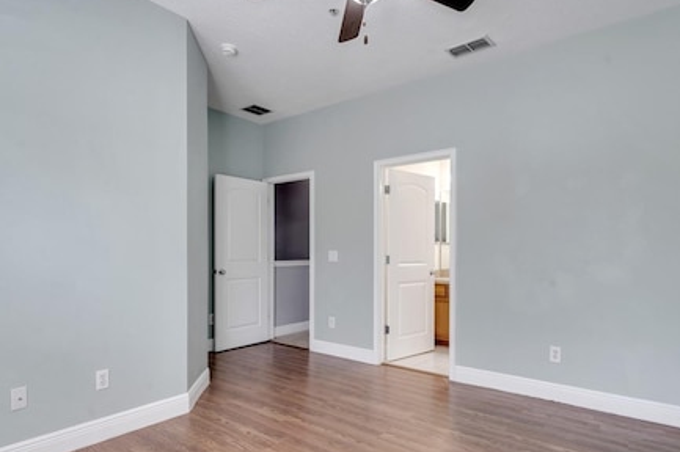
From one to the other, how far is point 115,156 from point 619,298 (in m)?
3.49

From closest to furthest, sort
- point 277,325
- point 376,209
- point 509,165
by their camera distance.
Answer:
point 509,165 → point 376,209 → point 277,325

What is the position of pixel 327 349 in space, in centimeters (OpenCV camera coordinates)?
(-13, 137, 474)

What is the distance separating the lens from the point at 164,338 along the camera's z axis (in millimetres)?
2968

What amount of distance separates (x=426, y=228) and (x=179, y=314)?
2.80m

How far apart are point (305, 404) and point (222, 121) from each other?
11.2ft

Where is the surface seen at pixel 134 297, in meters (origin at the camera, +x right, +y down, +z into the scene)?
(-1.32, 0.47, 2.82)

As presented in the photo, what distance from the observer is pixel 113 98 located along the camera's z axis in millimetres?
2788

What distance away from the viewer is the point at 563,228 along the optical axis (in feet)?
10.6

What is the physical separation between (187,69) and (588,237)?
314cm

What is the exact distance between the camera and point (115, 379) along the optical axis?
8.88 ft

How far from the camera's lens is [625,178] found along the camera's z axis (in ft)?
9.77

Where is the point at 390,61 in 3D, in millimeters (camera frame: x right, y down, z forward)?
(437, -1396, 3779)

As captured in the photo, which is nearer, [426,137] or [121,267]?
[121,267]

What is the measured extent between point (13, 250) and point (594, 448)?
3.40m

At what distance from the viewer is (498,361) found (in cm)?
349

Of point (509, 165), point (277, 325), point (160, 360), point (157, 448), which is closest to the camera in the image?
point (157, 448)

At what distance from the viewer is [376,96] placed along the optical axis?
14.7 ft

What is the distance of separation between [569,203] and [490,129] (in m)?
0.89

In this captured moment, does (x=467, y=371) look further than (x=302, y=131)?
No

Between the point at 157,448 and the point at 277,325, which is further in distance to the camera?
the point at 277,325

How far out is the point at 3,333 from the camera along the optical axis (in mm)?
2258

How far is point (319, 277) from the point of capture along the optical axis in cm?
487
